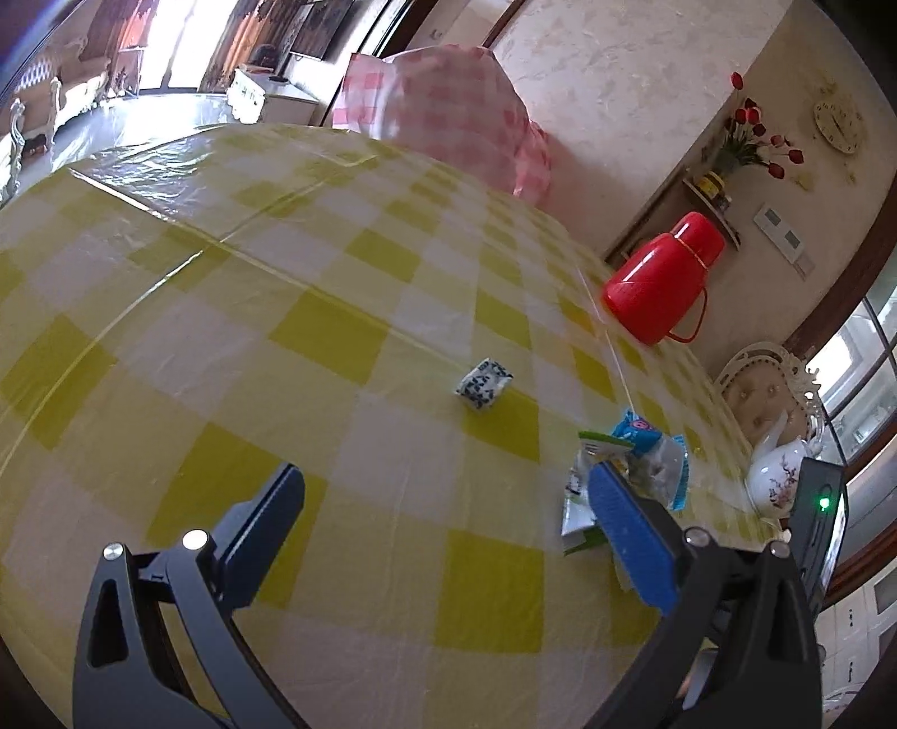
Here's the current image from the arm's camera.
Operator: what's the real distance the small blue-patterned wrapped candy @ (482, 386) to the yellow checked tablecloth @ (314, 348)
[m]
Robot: about 0.096 m
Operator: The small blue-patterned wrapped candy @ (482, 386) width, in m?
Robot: about 0.022 m
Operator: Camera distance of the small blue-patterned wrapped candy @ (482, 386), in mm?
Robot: about 199 mm
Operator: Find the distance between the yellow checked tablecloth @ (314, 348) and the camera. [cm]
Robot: about 17.1 cm
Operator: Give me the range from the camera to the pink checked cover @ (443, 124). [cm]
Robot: about 83.1 cm
